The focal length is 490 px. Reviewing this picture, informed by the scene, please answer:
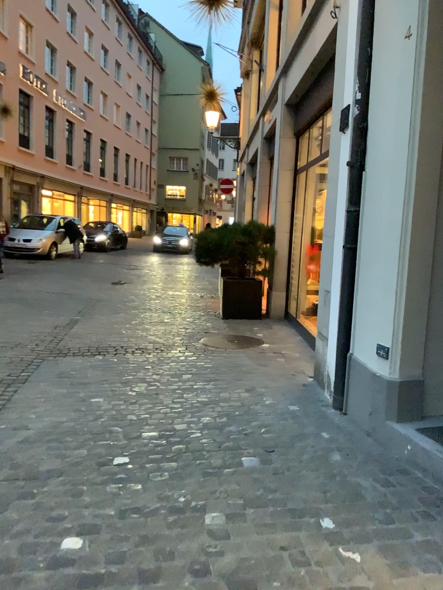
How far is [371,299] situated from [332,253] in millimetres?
854

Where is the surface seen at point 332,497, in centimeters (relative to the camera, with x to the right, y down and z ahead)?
(54, 101, 235)

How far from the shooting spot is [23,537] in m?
2.02

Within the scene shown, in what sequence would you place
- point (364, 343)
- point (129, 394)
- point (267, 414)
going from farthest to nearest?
point (129, 394), point (267, 414), point (364, 343)

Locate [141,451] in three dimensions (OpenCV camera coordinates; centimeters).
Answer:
(-46, 94, 281)

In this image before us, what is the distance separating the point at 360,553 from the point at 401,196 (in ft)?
6.04

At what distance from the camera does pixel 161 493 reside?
236 centimetres

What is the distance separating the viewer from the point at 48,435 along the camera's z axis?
3.02 m

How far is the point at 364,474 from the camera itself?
2580 millimetres

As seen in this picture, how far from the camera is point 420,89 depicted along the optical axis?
8.71 feet

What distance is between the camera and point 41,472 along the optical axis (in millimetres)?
2557

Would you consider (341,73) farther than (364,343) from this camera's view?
Yes

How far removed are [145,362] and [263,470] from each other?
91.7 inches

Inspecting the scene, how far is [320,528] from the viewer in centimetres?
211

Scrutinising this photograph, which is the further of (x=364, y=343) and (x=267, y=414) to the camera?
(x=267, y=414)

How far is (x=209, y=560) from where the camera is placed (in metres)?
1.89

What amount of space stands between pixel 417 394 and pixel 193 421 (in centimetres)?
142

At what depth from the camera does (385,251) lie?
2.99m

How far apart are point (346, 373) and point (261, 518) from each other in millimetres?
1524

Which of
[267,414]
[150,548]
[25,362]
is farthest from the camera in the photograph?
[25,362]

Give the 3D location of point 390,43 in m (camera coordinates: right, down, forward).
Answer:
(1.04, -1.50, 3.01)

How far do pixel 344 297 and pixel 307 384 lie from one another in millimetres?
922

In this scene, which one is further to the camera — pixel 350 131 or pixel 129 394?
pixel 129 394
